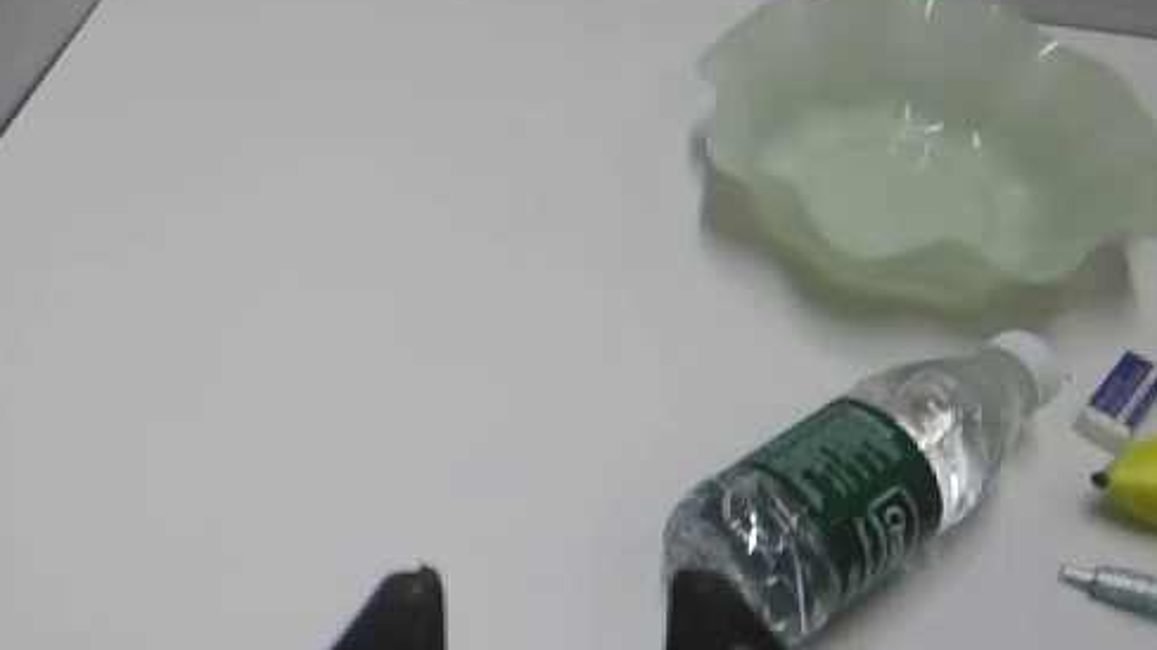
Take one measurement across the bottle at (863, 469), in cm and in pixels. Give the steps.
True size ≈ 5.8 cm
Opposite edges: (823, 407), (918, 554)
Size in the image = √((918 − 823)² + (554 − 407)²) = 175 px
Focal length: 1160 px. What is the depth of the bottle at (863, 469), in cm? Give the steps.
Distance = focal length × true size ÷ size in the image = 1160 × 5.8 ÷ 175 = 38.4 cm
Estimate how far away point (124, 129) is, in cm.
58.3
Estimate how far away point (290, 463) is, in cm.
45.1
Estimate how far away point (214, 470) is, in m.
0.445
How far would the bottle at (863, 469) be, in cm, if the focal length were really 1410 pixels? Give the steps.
Distance = focal length × true size ÷ size in the image = 1410 × 5.8 ÷ 175 = 46.7 cm
